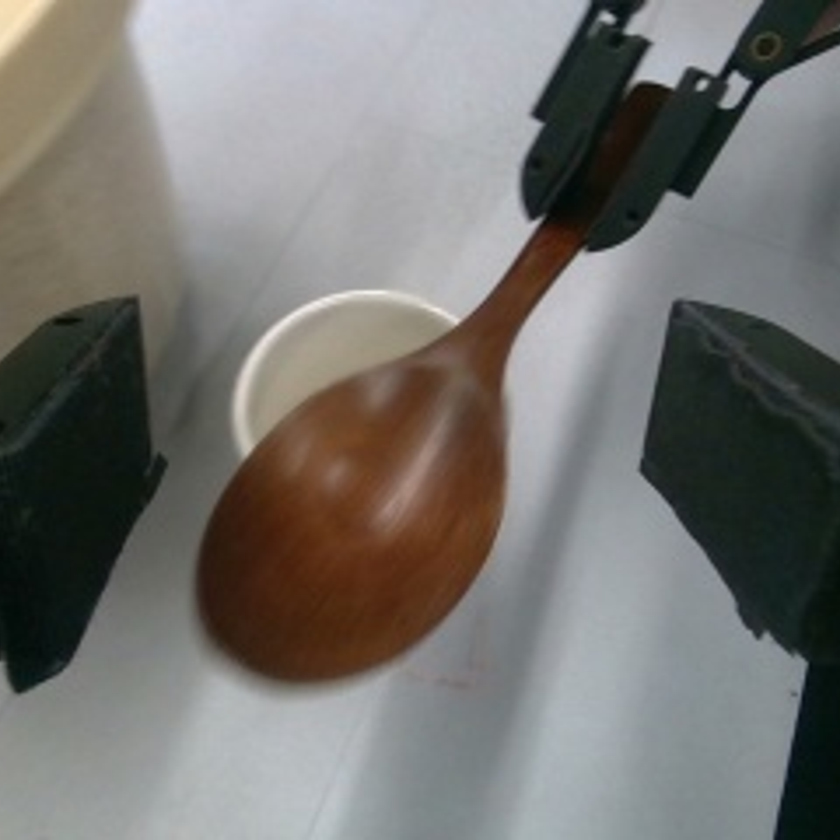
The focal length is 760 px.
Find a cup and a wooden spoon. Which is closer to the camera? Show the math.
Cup: pixel (320, 351), depth ≈ 19.4 cm
Wooden spoon: pixel (379, 502), depth ≈ 11.1 cm
Depths: 11.1 < 19.4
Answer: wooden spoon
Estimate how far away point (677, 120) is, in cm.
15.3
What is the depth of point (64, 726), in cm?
21.3
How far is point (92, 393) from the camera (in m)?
0.09
